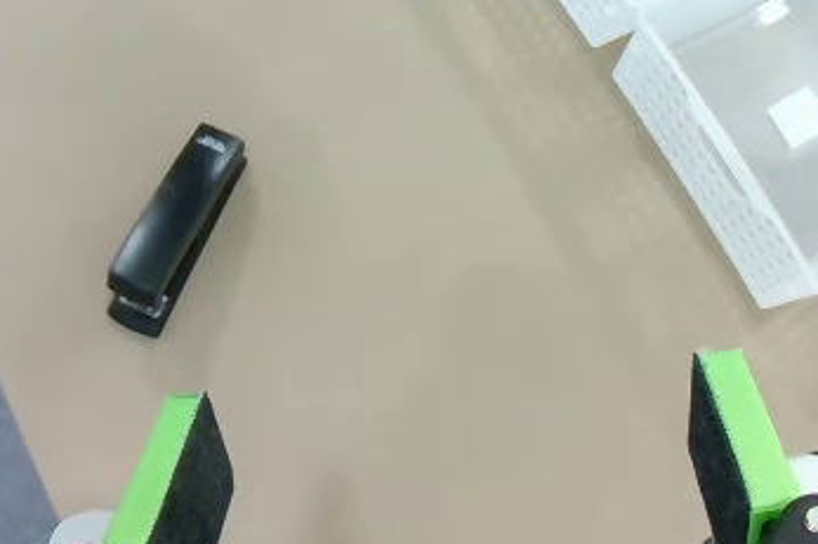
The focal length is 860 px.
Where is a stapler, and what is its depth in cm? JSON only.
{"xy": [180, 231], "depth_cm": 43.4}
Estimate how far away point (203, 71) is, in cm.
53.0
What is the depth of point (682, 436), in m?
0.483
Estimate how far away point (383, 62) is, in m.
0.554
